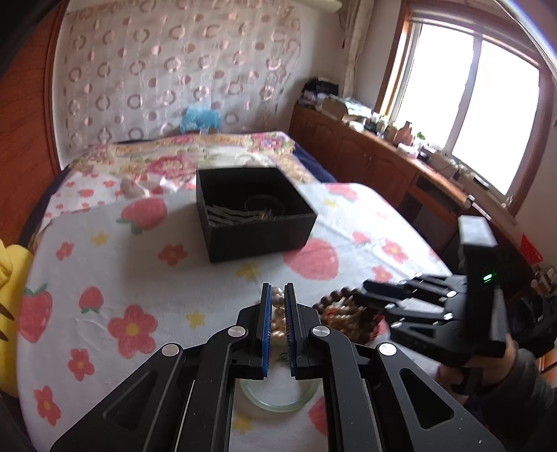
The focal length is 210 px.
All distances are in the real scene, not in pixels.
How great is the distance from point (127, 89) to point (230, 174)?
1.888m

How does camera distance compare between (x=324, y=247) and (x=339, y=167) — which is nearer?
(x=324, y=247)

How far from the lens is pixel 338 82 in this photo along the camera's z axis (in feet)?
5.745

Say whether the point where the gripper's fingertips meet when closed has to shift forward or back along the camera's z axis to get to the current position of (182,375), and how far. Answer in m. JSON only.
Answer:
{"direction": "back", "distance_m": 0.074}

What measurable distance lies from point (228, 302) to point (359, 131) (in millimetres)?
1641

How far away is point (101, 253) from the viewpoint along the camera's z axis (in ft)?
0.662

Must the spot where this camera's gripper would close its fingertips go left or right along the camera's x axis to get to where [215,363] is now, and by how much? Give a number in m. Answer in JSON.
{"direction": "left", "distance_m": 0.020}

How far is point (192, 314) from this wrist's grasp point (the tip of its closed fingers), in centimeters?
10.8

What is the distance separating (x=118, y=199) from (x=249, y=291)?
30.53 inches

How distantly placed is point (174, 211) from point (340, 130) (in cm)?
167.9

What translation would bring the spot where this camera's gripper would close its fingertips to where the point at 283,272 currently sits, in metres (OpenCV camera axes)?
(0.007, 0.007, 0.120)

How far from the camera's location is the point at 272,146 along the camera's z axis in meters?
1.303

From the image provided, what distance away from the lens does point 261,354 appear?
0.070 meters

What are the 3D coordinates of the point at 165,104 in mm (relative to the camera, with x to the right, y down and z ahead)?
(-1010, -1178, 1449)

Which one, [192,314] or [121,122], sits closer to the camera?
[192,314]

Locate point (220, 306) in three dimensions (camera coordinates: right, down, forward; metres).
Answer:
(-0.058, 0.069, 0.201)

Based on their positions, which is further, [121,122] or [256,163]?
[121,122]

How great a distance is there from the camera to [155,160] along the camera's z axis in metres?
0.953

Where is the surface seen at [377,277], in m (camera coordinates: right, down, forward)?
(0.138, 0.057, 0.273)

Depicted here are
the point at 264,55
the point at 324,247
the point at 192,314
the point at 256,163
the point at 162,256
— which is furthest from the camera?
the point at 264,55

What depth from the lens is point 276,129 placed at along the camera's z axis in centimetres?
210.8

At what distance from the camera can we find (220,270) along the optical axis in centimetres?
23.2

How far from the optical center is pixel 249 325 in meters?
0.086

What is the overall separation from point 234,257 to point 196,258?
46 millimetres

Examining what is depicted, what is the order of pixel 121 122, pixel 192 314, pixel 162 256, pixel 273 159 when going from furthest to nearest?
1. pixel 121 122
2. pixel 273 159
3. pixel 162 256
4. pixel 192 314

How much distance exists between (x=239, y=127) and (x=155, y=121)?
844 mm

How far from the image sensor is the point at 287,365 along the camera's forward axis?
0.169 meters
